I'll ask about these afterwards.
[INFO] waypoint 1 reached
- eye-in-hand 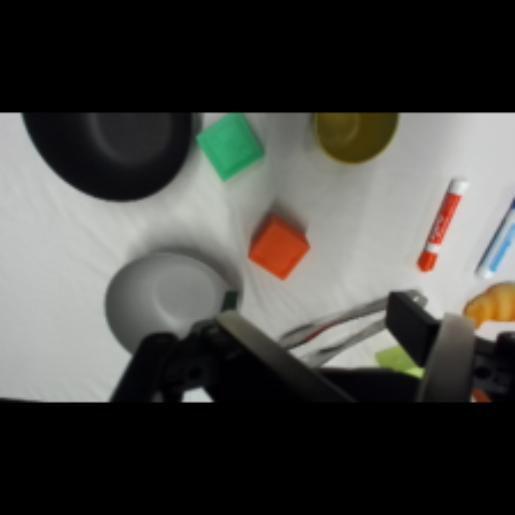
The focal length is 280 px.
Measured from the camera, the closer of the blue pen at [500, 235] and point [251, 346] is point [251, 346].
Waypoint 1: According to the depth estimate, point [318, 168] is 13.9 in from the camera.
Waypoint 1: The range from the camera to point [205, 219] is 14.9 in.
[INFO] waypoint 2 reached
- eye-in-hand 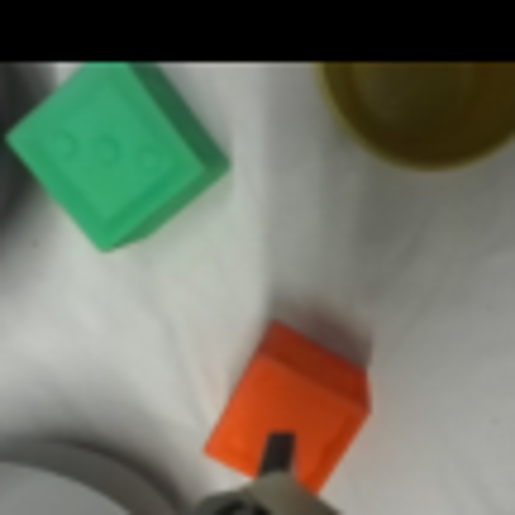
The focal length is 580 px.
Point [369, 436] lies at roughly 11.3 in from the camera.
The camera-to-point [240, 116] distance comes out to 11.0 in.
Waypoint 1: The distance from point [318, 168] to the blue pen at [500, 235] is 10.3 in.
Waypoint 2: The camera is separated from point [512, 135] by 7.6 in.
